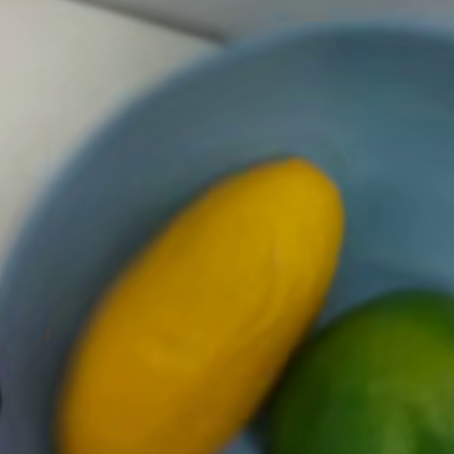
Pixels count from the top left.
- distance from camera to the mango located at <202, 310>: 204 mm.
- left or right the mango located at <202, 310>: Left.
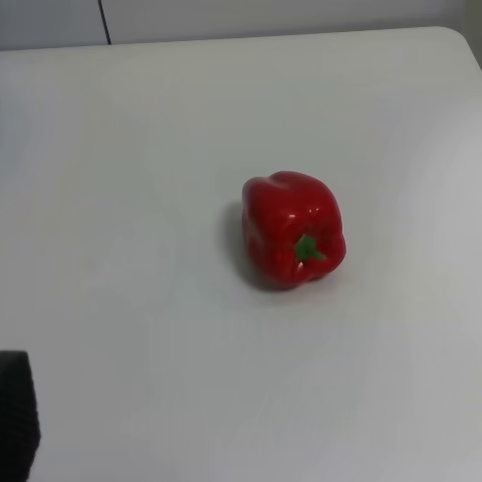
- distance from camera to the pepper located at <293, 228>: 420 mm.
